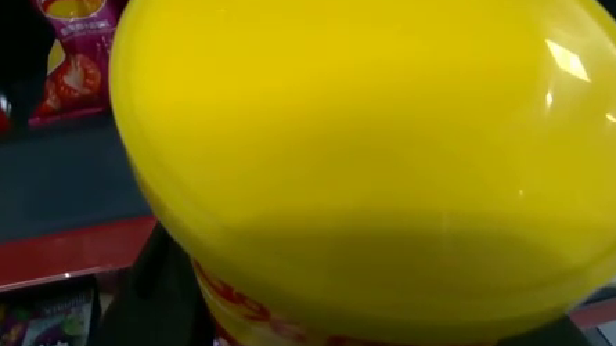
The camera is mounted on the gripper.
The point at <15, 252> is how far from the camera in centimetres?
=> Maybe 35.0 cm.
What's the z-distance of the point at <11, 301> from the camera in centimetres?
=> Estimated at 76.9 cm.
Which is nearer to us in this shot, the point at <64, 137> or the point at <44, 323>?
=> I'd say the point at <64, 137>.
